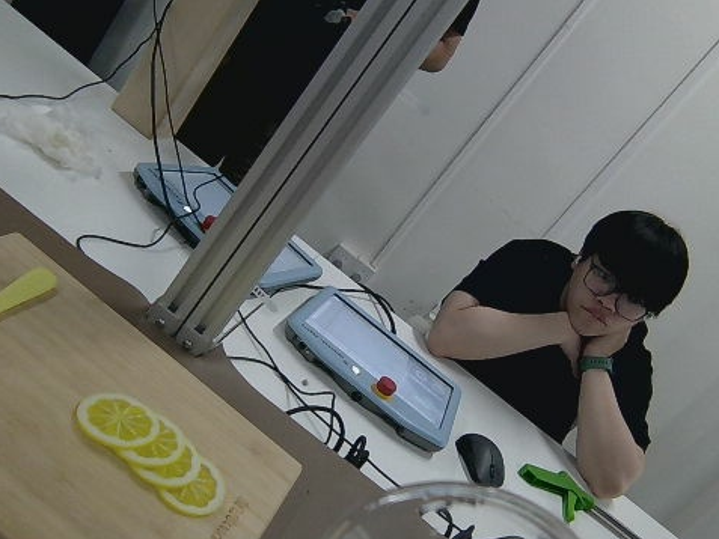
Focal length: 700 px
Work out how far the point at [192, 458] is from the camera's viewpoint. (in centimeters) around 52 cm
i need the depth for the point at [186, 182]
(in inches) around 46 in
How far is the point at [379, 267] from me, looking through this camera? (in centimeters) around 264 cm
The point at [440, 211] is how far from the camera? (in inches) around 100 in
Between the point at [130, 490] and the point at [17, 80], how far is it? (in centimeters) around 91 cm
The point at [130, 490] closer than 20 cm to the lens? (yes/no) no
